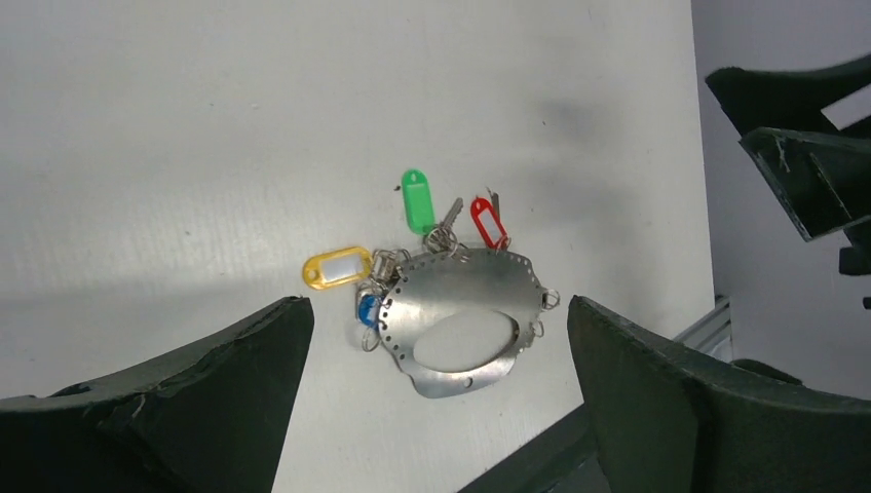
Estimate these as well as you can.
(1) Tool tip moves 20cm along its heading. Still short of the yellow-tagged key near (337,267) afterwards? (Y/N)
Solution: N
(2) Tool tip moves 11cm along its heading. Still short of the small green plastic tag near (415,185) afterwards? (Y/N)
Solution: Y
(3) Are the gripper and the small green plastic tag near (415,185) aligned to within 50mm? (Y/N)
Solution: N
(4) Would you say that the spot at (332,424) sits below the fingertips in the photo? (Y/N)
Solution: Y
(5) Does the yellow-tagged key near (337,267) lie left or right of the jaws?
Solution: Left
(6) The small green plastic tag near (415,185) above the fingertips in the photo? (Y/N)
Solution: Y
